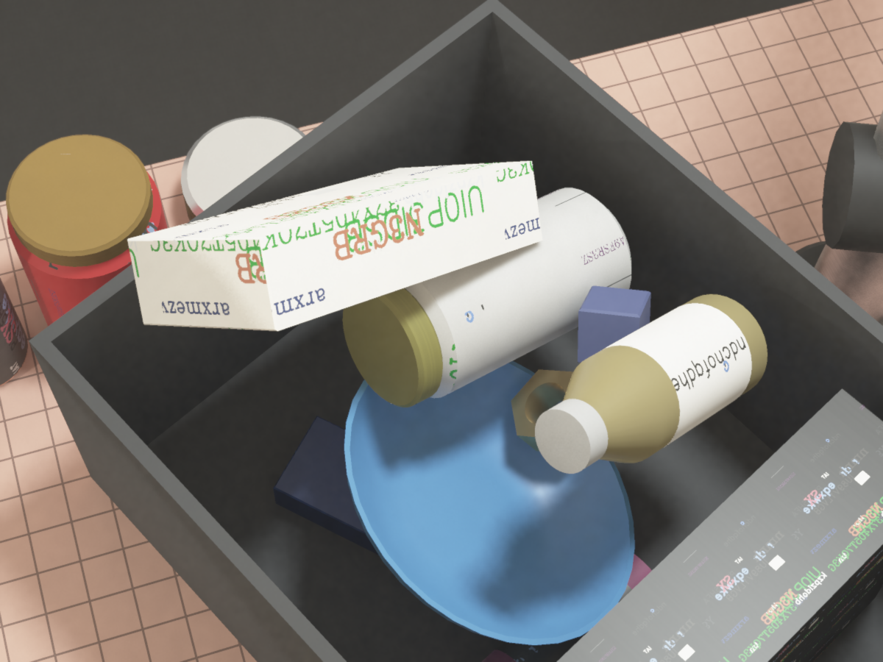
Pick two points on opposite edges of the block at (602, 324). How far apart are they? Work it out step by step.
Actual size ≈ 3.1 cm
Endpoints: (578, 324), (642, 326)
Size in the image = √((642 - 578)² + (326 - 324)²) = 64 px
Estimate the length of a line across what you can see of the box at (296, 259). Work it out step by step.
Actual size ≈ 19.9 cm
Endpoints: (139, 301), (536, 197)
Size in the image = √((536 - 139)² + (301 - 197)²) = 410 px
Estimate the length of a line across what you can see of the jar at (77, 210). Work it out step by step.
Actual size ≈ 8.1 cm
Endpoints: (17, 255), (142, 163)
Size in the image = √((142 - 17)² + (255 - 163)²) = 155 px
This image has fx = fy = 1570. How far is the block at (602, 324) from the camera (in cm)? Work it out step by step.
Distance from the camera = focal length × actual size / size in the image = 1570 × 3.1 / 64 = 76.0 cm
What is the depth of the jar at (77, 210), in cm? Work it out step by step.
Distance from the camera = focal length × actual size / size in the image = 1570 × 8.1 / 155 = 82.0 cm
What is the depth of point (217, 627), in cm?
83.9
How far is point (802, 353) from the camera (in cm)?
79.9
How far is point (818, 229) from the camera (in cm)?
96.4
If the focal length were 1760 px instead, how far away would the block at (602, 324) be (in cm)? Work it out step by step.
Distance from the camera = focal length × actual size / size in the image = 1760 × 3.1 / 64 = 85.2 cm
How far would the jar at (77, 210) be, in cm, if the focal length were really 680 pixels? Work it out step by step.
Distance from the camera = focal length × actual size / size in the image = 680 × 8.1 / 155 = 35.5 cm
